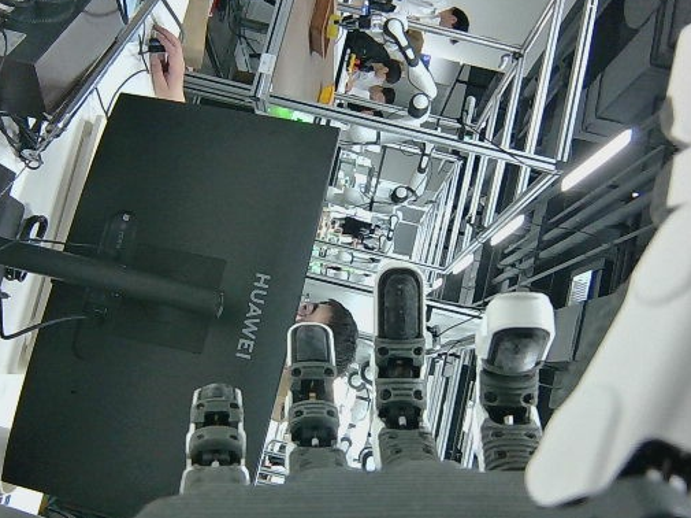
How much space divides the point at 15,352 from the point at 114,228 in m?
0.29

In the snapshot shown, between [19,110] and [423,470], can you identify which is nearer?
[423,470]

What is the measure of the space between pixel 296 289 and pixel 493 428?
23.77 inches

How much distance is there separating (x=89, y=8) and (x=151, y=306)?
0.39 meters

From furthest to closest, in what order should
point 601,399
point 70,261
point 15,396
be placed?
point 15,396, point 70,261, point 601,399

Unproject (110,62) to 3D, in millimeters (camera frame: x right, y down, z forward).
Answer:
(-319, -266, 875)

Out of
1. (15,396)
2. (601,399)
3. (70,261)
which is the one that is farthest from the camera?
(15,396)

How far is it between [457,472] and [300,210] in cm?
70.9

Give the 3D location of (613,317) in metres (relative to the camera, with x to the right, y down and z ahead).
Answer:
(0.037, 0.008, 0.087)

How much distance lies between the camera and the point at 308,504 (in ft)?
0.32

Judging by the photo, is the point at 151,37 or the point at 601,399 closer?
the point at 601,399

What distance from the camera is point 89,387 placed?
0.78m

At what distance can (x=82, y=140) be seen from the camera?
1.01 metres

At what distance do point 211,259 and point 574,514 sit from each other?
74.9cm

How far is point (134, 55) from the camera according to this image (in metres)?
1.12

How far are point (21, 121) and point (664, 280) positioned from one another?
87.7 centimetres

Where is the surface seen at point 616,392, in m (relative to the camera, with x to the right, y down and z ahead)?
(0.034, 0.017, 0.080)

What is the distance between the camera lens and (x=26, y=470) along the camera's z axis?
759mm

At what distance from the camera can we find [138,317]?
79.0 centimetres

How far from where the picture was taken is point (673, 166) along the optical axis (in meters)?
0.09

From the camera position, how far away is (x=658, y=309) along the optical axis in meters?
0.08

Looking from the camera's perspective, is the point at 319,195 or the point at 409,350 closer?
the point at 409,350

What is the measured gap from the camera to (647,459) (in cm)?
7.5
